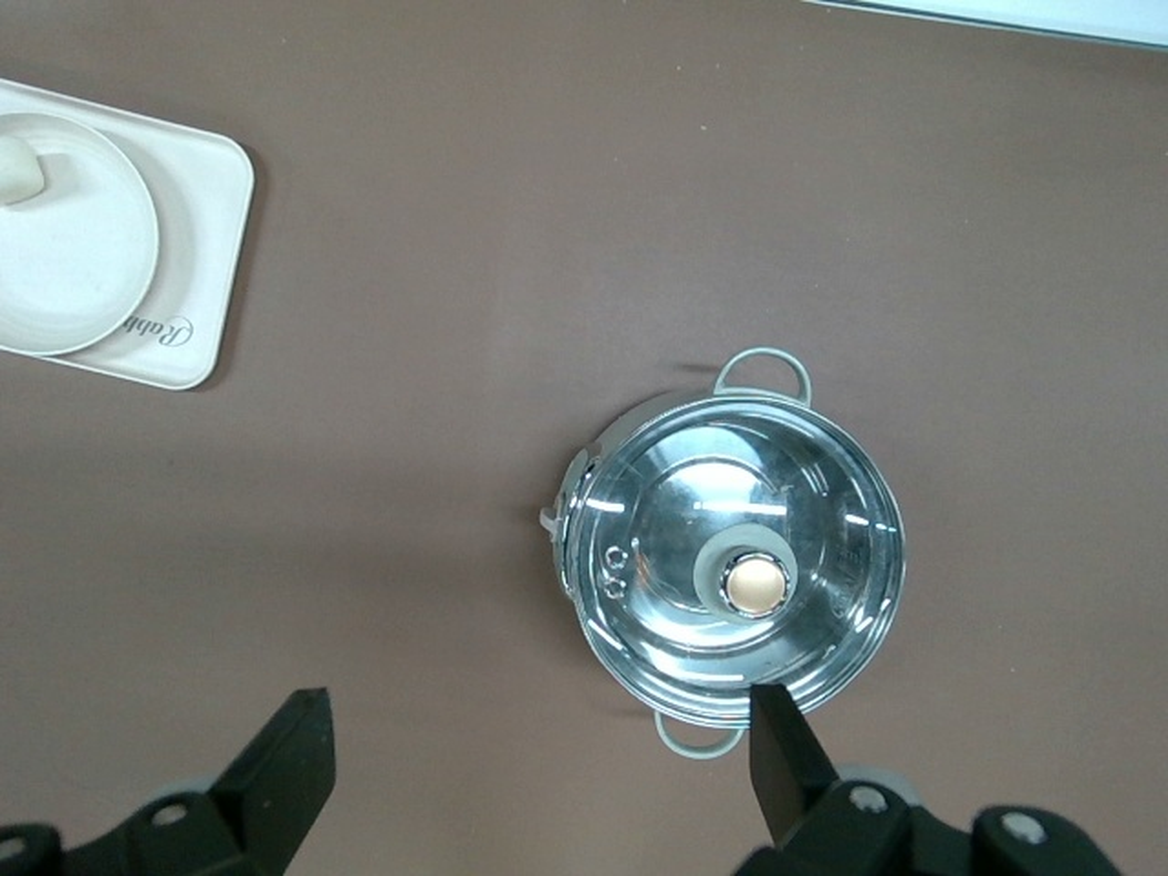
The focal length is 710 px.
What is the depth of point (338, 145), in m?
0.605
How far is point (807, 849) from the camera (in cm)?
9.1
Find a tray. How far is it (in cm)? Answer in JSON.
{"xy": [192, 274], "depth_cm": 60.4}
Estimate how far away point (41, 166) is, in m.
0.594
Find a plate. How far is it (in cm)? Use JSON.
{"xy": [75, 267], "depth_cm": 60.0}
